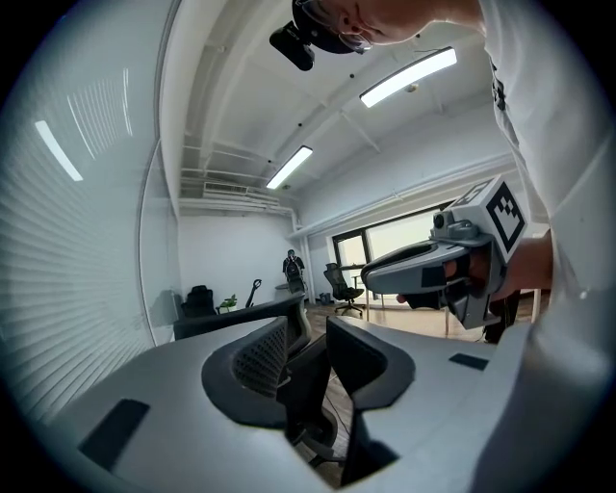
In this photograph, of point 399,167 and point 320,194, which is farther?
point 320,194

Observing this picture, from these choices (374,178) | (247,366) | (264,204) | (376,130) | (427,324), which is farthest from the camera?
(264,204)

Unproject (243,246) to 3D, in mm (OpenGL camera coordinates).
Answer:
(-1526, -14, -3201)

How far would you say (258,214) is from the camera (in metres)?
3.615

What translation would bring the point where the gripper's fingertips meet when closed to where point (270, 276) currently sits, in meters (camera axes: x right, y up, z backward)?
(-0.946, -0.703, -3.383)

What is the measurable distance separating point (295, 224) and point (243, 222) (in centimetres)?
134.5

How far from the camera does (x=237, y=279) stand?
2963 millimetres

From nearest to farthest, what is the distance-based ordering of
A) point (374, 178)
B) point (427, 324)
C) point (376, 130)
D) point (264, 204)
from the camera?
point (427, 324), point (376, 130), point (374, 178), point (264, 204)

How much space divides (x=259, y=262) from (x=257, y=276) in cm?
35.1

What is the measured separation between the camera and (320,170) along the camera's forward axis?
297.6 centimetres

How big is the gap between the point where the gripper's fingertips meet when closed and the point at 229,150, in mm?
2875

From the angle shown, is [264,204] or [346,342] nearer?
[346,342]

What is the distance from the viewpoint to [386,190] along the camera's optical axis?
2.389m

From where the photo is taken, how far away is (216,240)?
2833 mm

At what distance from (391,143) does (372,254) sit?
226.9 cm

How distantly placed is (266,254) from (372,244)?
99.26 inches

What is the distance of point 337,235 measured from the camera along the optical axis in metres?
3.545

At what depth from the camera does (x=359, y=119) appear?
5.717 ft

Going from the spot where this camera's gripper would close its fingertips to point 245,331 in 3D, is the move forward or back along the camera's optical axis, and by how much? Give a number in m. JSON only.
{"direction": "back", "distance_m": 0.031}

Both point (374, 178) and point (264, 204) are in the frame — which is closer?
point (374, 178)

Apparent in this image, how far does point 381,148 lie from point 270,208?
2.810m

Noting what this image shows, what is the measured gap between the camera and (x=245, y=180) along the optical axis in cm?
294.5

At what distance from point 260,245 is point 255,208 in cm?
90.5

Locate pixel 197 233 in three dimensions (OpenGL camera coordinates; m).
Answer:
(-2.312, 0.269, -2.594)

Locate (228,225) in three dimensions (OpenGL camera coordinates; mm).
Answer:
(-1842, 474, -3076)

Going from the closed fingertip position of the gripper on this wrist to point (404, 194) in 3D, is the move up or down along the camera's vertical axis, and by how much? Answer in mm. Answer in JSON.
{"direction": "up", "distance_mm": 933}

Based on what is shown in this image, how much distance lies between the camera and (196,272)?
2440mm
